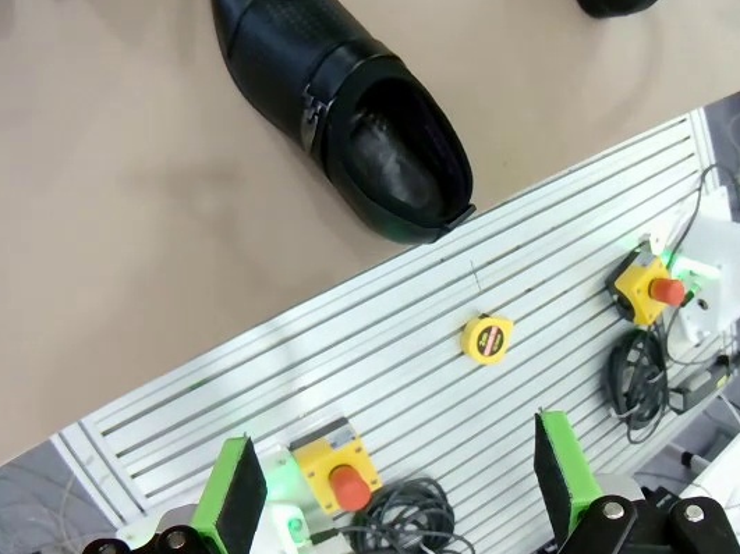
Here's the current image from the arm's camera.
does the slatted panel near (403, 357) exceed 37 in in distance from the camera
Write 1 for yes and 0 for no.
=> 0
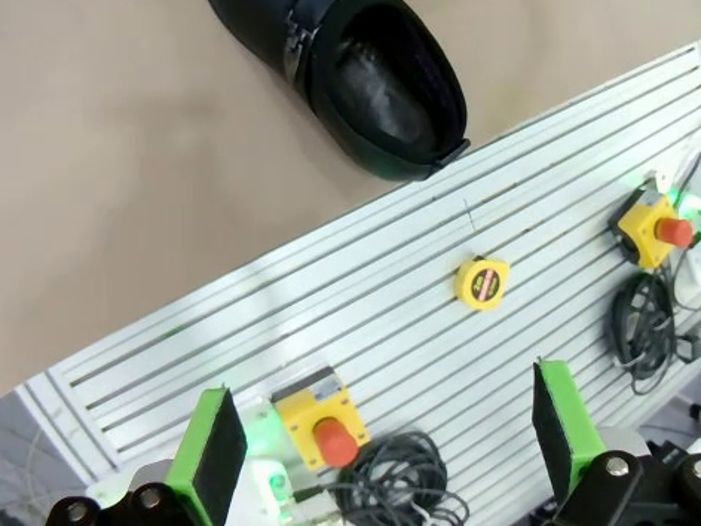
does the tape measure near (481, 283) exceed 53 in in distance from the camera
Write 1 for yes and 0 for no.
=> 0
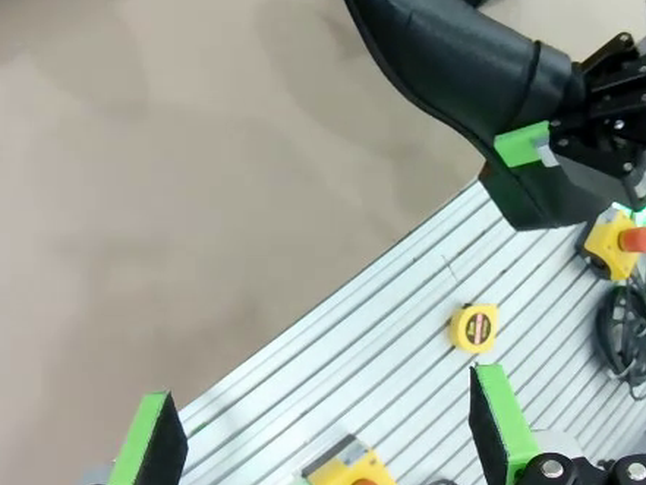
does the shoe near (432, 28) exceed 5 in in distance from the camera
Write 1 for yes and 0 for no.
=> 1
